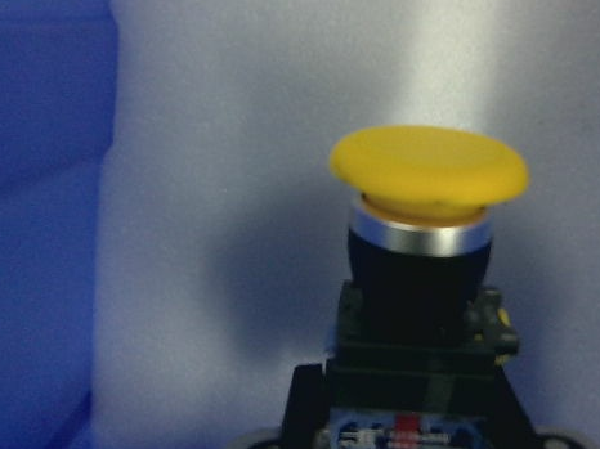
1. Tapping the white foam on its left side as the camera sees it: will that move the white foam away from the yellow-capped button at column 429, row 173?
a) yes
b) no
a)
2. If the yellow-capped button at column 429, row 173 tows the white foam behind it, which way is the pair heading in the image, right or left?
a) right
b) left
b)
